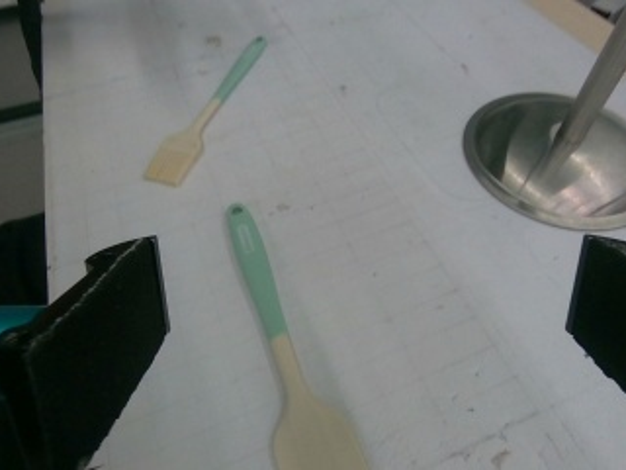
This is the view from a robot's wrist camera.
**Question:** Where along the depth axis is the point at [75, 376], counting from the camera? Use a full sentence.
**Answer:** The distance from the camera to the point at [75, 376] is 64 mm.

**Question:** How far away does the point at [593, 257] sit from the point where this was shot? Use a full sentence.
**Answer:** The distance from the camera to the point at [593, 257] is 84 mm.

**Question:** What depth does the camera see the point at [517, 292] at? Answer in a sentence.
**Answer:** The distance between the camera and the point at [517, 292] comes out to 260 mm.

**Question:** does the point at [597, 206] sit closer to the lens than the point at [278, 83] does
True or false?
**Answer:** True

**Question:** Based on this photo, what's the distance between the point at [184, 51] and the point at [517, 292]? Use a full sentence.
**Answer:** The estimated distance from the point at [517, 292] to the point at [184, 51] is 378 mm.

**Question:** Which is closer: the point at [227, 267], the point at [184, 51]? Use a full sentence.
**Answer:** From the camera's viewpoint, the closer of the point at [227, 267] and the point at [184, 51] is the point at [227, 267].

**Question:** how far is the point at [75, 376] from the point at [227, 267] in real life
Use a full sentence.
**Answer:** A straight line from the point at [227, 267] to the point at [75, 376] would be 216 mm long.

